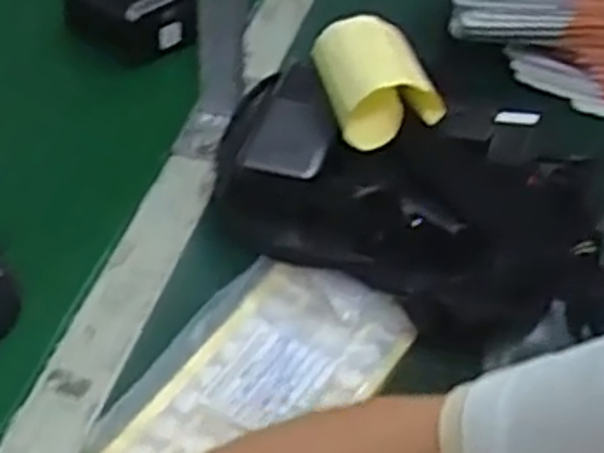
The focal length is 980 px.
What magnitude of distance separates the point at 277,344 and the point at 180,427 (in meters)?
0.075

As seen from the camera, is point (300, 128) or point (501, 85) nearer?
point (300, 128)

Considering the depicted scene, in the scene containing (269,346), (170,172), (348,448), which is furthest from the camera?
(170,172)

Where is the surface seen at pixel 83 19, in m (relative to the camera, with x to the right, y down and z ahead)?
(-0.174, -0.165, 0.776)

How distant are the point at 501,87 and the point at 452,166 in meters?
0.196

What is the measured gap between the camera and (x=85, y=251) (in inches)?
34.27

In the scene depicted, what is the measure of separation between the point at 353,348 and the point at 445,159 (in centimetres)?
12.9

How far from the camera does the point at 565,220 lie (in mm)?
613

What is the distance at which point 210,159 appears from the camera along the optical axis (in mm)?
679

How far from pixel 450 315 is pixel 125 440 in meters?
0.192

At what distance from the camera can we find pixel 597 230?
62.2 centimetres

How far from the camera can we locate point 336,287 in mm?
568

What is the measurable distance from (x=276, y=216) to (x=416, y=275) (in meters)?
0.095

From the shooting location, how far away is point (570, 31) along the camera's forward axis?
2.370 ft

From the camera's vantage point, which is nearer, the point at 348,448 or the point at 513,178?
the point at 348,448

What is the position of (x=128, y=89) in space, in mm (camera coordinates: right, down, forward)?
(-143, -113, 803)

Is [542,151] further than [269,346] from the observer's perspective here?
Yes

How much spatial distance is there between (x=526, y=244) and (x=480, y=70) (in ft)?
0.719

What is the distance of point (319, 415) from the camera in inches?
15.31

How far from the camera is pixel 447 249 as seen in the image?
0.572 m

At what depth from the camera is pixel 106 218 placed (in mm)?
863

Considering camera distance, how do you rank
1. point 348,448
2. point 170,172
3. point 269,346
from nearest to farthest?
point 348,448
point 269,346
point 170,172

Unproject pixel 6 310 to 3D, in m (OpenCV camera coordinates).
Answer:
(-0.163, 0.046, 0.539)
